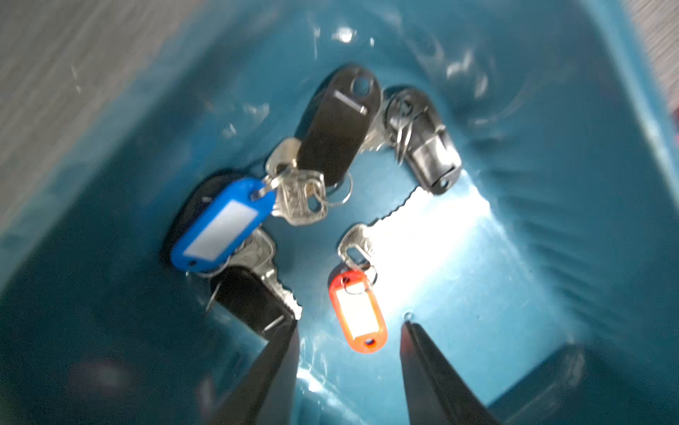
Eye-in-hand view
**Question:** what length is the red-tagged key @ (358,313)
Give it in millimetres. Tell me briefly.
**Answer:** 47mm or so.

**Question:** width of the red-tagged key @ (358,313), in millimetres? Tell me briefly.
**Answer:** My estimate is 22mm.

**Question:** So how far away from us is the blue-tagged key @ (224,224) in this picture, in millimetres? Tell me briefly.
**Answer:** Somewhere near 94mm.

